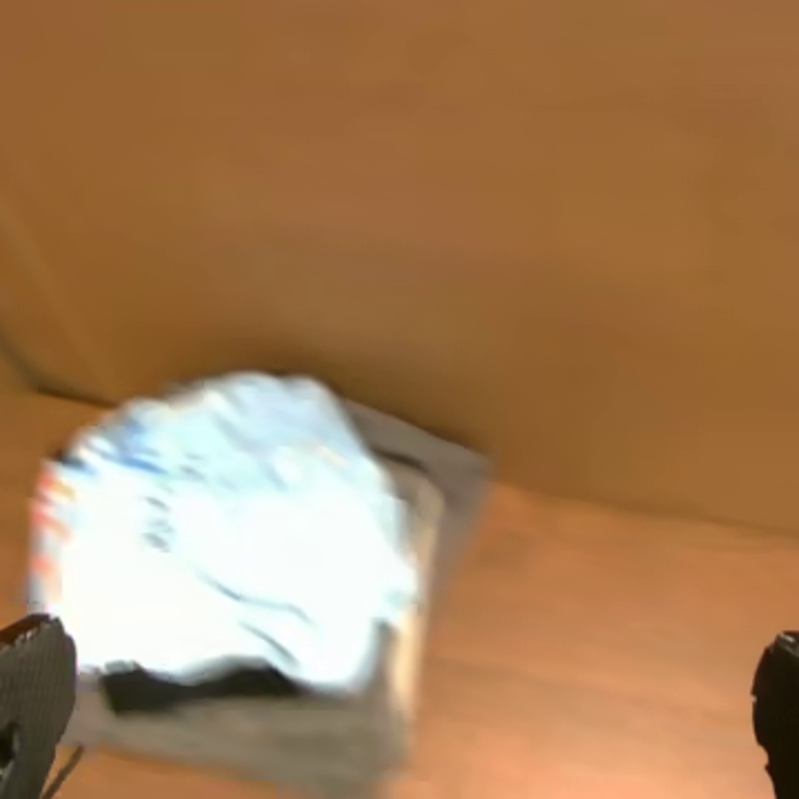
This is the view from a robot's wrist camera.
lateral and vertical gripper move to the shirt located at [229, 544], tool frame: 12 centimeters left / 21 centimeters down
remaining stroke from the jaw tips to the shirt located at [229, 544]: 31 centimeters
